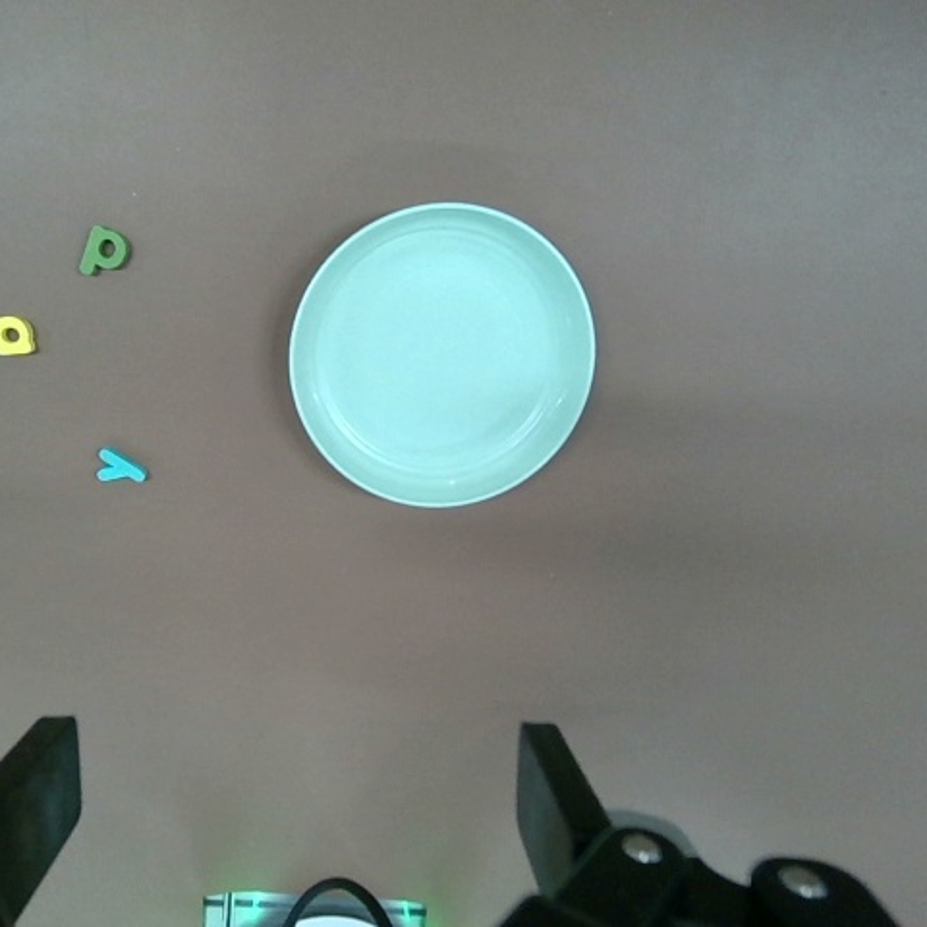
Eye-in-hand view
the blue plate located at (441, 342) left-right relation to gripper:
right
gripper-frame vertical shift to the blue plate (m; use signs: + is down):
-0.103
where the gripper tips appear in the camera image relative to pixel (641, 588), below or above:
below
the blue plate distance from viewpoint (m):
0.500
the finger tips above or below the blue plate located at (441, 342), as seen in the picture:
below
